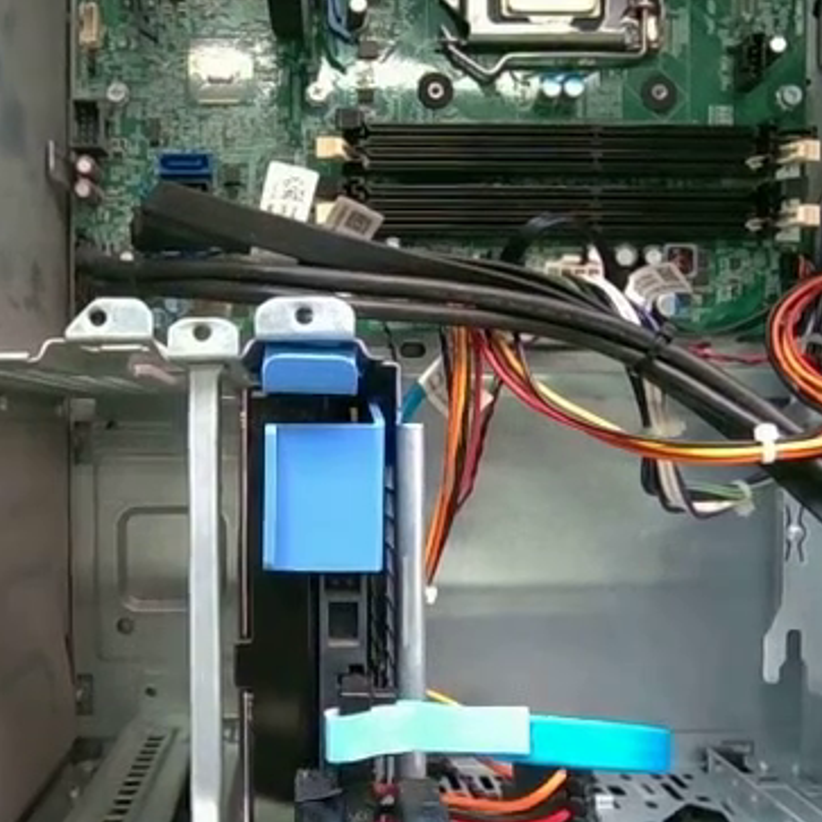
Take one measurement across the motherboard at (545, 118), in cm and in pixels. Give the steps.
True span ~ 24.3 cm
Edges: (73, 118), (805, 118)
Span in pixels = 805 - 73 = 732 px
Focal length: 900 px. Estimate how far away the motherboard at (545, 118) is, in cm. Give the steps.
Depth = focal length * true span / span in pixels = 900 * 24.3 / 732 = 29.9 cm
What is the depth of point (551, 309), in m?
0.235
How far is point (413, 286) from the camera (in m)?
0.227
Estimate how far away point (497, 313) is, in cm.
23.4
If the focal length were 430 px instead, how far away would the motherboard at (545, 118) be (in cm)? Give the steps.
Depth = focal length * true span / span in pixels = 430 * 24.3 / 732 = 14.3 cm
